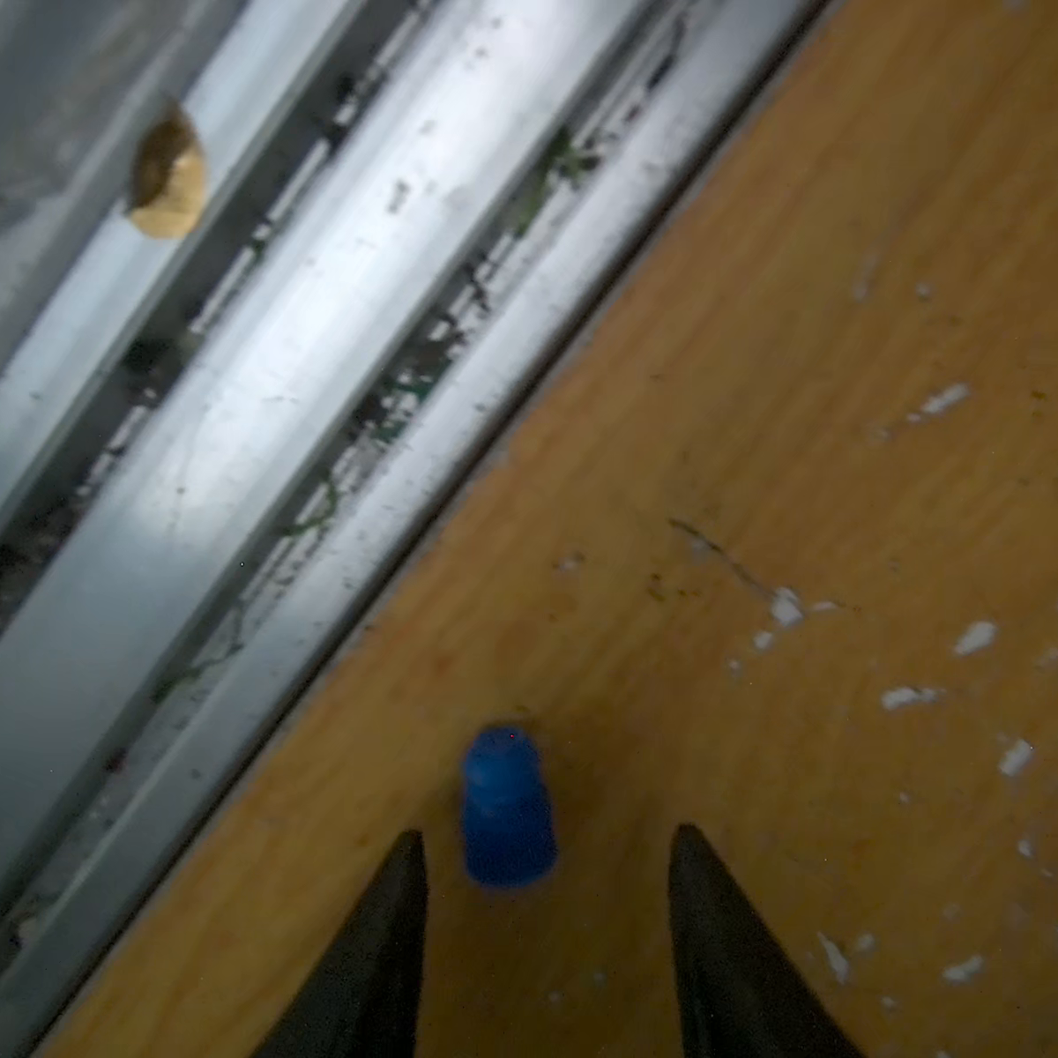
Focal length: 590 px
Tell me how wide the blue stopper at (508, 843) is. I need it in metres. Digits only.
0.015

